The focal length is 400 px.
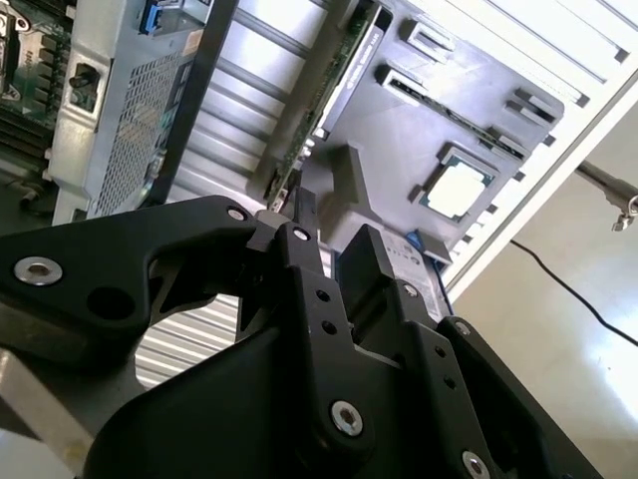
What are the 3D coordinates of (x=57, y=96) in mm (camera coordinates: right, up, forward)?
(-208, 114, 312)

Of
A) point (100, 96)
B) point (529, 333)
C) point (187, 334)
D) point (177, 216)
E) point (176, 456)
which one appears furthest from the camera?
point (529, 333)

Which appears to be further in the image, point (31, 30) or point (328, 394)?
point (31, 30)

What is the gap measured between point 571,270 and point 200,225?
1720mm

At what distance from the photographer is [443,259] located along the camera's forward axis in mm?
371

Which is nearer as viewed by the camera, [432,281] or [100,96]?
[100,96]

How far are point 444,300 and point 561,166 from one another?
17.7 centimetres

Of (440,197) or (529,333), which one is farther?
(529,333)

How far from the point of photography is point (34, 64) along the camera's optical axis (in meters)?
0.299

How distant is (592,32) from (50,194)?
468 millimetres

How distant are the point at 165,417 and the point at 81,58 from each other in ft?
0.547

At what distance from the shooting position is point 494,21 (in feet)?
1.006

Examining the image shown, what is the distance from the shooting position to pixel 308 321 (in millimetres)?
77

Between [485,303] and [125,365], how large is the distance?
5.502 ft

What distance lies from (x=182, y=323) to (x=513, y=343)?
161.7cm

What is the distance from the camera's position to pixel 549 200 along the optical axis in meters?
1.331

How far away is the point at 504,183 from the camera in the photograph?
14.66 inches

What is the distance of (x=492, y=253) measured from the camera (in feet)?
1.382

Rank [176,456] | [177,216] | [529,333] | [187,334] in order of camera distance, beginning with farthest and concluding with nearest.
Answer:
1. [529,333]
2. [187,334]
3. [177,216]
4. [176,456]

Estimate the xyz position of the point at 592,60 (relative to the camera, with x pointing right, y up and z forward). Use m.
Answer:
(0.227, 0.147, 0.322)

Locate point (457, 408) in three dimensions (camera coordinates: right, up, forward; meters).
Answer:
(0.027, -0.032, 0.075)

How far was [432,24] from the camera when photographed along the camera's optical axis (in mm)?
301

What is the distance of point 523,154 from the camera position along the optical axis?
1.094 ft
